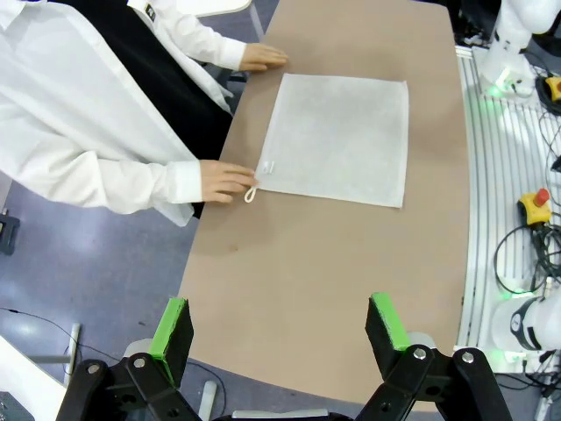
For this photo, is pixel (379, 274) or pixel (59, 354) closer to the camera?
pixel (379, 274)
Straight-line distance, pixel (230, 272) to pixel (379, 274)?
31.3 centimeters
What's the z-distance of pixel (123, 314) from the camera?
166.3 centimeters
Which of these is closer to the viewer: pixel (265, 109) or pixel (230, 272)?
pixel (230, 272)
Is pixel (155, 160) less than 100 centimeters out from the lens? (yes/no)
yes
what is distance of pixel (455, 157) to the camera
65.7 centimeters
